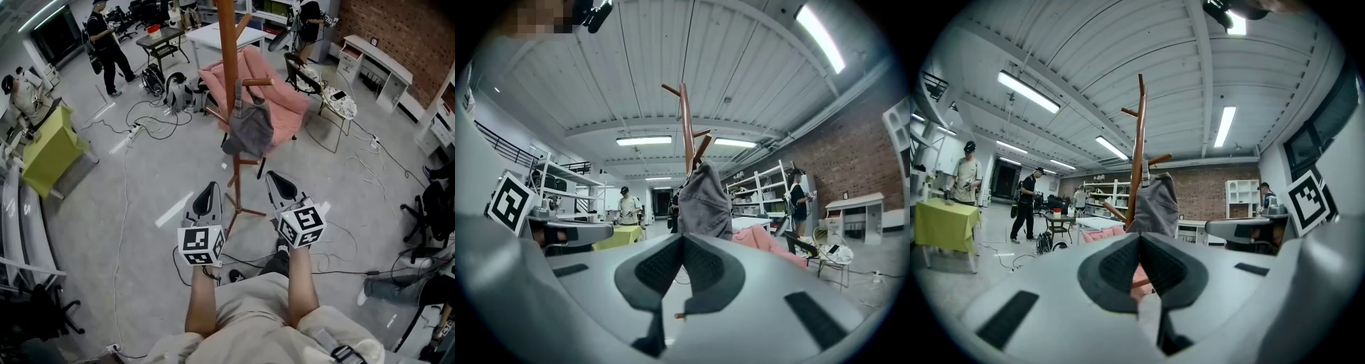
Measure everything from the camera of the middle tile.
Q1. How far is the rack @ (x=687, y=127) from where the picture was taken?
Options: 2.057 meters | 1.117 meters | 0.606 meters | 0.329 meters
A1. 0.329 meters

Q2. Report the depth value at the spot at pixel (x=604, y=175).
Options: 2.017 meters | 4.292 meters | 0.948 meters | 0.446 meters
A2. 4.292 meters

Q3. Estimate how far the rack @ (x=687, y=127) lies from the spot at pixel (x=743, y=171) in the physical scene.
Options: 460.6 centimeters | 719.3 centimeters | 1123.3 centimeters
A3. 460.6 centimeters

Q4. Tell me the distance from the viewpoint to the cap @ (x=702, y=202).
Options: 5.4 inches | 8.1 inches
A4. 8.1 inches

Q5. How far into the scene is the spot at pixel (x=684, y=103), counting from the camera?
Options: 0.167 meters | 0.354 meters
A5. 0.354 meters

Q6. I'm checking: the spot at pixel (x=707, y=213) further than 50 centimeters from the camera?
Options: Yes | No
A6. No

